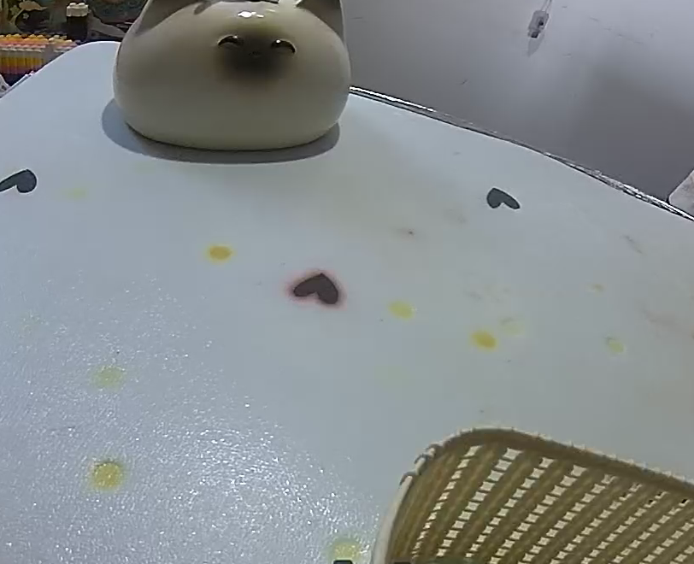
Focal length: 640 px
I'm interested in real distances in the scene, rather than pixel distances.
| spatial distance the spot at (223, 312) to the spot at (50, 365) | 98 mm |
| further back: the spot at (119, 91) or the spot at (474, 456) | the spot at (119, 91) |
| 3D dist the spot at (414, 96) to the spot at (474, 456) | 1160 mm |
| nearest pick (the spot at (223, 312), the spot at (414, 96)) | the spot at (223, 312) |
